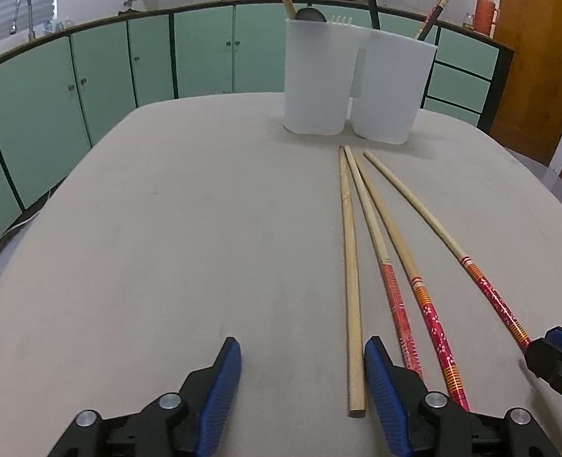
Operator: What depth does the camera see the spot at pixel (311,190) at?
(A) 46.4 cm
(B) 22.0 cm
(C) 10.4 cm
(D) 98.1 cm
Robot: B
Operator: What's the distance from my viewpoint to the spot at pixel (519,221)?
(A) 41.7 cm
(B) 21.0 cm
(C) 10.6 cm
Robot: B
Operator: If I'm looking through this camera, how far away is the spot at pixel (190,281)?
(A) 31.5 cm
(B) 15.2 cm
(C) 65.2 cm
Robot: B
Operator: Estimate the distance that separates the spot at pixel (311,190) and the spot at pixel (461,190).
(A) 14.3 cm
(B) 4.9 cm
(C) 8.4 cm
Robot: A
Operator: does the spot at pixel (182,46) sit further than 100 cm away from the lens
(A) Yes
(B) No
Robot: A
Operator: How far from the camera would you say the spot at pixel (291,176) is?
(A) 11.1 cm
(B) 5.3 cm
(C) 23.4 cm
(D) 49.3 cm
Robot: C
